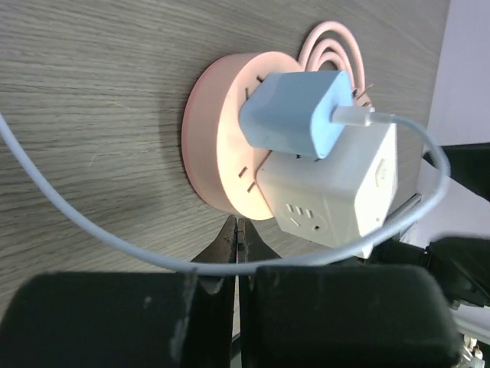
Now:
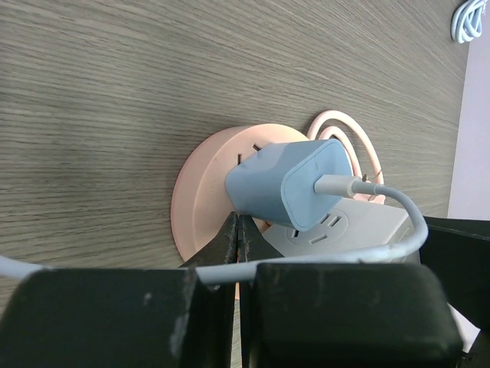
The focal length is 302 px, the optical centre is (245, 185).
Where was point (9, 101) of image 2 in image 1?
out of view
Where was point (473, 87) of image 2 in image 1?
[455, 15]
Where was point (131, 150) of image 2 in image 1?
[209, 44]
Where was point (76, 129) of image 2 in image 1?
[173, 19]
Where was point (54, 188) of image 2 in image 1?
[161, 71]
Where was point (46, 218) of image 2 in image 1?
[156, 96]
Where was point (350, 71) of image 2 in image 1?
out of view
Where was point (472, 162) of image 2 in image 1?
[449, 90]
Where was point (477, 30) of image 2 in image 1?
out of view
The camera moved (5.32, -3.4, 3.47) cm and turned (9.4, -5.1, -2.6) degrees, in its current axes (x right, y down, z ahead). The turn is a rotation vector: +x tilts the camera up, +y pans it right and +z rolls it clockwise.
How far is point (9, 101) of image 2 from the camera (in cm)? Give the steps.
In image 1: out of view, so can't triangulate
Estimated depth ~ 11.1 cm
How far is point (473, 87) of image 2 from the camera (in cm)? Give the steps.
In image 1: (455, 15)
Lens distortion: small
Corrected for the turn = (455, 15) rotated by (-9.4, 5.1, 2.6) degrees = (486, 76)
Disparity in x = 486 - 473 = 13 px
Pixels from centre = 486 - 245 = 241 px
Depth = (focal length * move right - pixels from centre * move ahead) / disparity = (302 * 5.32 - 241 * 3.47) / 13 = (1606.64 - 836.27) / 13 = 770.37 / 13 = 59.3 cm
